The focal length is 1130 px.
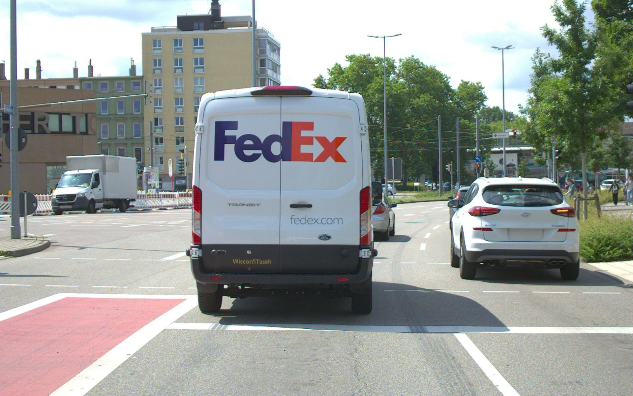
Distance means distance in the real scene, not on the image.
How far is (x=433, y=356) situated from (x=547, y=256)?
300 inches

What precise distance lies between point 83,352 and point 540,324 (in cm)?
493

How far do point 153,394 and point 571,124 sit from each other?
69.6 ft

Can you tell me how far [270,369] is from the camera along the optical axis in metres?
9.18

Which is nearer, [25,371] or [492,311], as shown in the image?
[25,371]

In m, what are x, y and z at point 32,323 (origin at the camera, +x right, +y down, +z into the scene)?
(-2.99, 1.36, 11.97)

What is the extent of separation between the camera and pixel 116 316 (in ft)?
41.5

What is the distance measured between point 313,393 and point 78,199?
50020mm

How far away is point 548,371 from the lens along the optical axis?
9.18 m

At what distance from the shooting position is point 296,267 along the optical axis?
1166 centimetres

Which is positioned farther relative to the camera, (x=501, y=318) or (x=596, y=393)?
(x=501, y=318)

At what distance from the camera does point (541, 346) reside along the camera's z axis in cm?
1058

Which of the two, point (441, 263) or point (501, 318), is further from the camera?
point (441, 263)

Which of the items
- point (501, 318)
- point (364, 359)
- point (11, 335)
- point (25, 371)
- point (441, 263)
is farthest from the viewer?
point (441, 263)

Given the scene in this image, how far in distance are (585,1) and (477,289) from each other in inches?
532

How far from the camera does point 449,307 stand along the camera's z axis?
45.4 feet

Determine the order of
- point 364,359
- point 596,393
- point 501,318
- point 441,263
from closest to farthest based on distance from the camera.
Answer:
point 596,393
point 364,359
point 501,318
point 441,263

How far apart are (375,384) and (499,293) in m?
7.44

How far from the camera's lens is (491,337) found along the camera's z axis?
11.1 metres

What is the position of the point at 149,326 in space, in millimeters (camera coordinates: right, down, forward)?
(-1729, 1379, 11839)

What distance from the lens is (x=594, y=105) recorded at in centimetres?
2746

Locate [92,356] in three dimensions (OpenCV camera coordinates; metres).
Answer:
(-1.91, 1.39, 9.72)

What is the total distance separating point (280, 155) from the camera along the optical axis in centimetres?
1174
